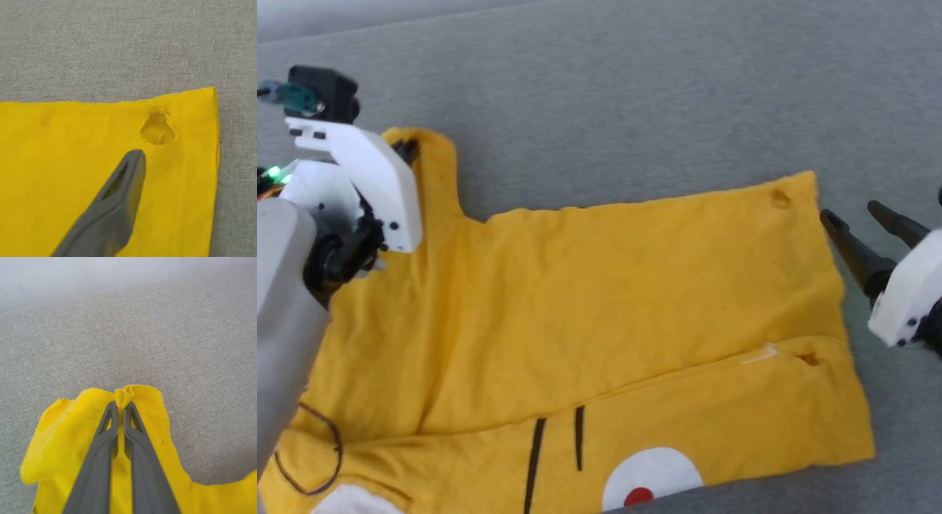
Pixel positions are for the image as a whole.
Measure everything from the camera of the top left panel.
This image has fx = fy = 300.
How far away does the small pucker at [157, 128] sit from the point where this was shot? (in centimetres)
around 16.5 cm
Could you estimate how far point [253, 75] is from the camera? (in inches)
around 6.5 in
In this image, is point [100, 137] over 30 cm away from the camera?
nope
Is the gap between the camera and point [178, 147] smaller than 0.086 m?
nope
